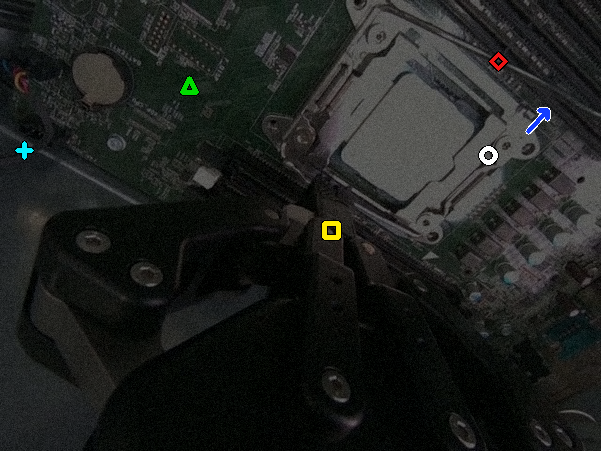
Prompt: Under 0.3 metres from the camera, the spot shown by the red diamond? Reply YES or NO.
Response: YES

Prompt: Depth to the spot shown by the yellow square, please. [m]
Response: I'd estimate 0.123 metres.

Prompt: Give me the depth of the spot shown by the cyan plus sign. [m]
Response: About 0.143 metres from the camera.

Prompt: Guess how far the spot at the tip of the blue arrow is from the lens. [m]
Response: The camera is 0.150 metres from the spot at the tip of the blue arrow.

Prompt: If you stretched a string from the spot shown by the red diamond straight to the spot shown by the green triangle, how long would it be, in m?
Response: ~0.120 metres

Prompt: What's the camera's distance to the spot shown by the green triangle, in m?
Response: The spot shown by the green triangle sits about 0.149 metres away.

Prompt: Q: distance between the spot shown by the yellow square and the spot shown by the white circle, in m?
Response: approx 0.085 metres

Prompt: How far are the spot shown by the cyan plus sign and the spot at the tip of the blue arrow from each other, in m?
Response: They're about 0.208 metres apart.

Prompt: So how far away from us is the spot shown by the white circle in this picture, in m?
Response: It's roughly 0.158 metres from the lens.

